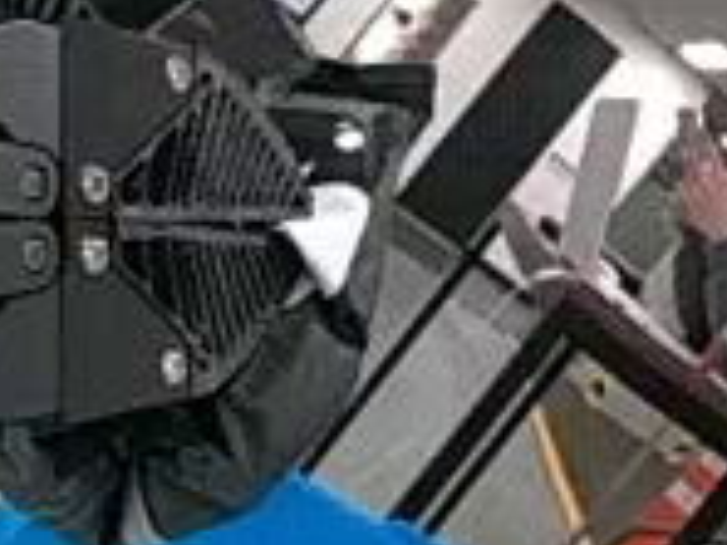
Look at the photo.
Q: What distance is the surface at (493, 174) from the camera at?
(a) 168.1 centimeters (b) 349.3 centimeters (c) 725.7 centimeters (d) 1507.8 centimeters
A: c
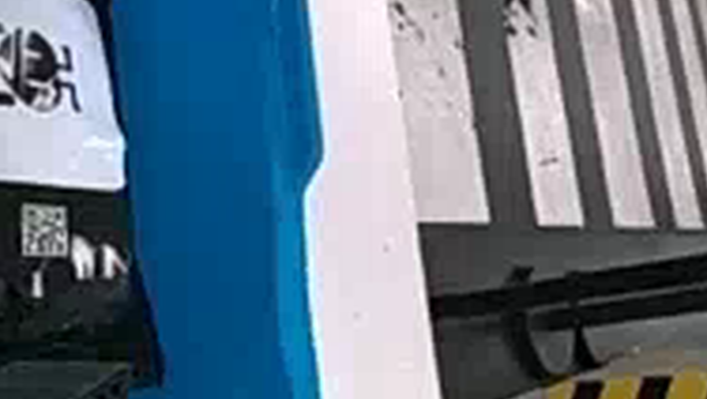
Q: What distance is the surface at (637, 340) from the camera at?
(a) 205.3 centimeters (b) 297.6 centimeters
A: b
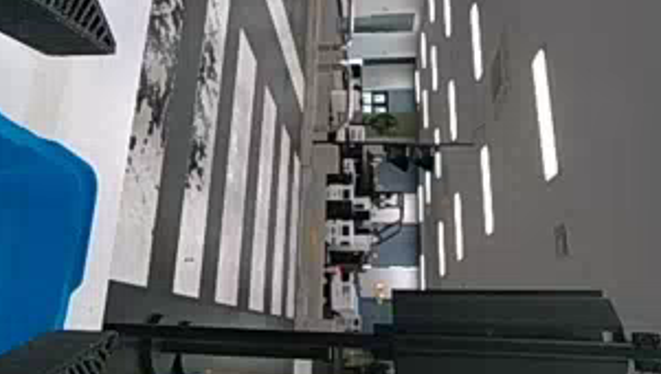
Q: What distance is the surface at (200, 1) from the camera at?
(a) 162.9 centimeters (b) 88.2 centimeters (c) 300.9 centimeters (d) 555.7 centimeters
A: c
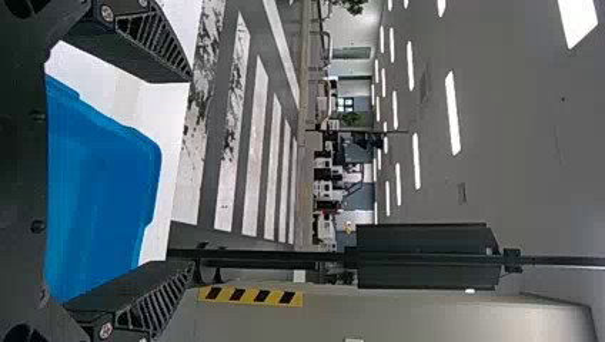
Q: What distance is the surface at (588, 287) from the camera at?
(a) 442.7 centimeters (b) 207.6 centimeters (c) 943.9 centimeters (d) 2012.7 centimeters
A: b
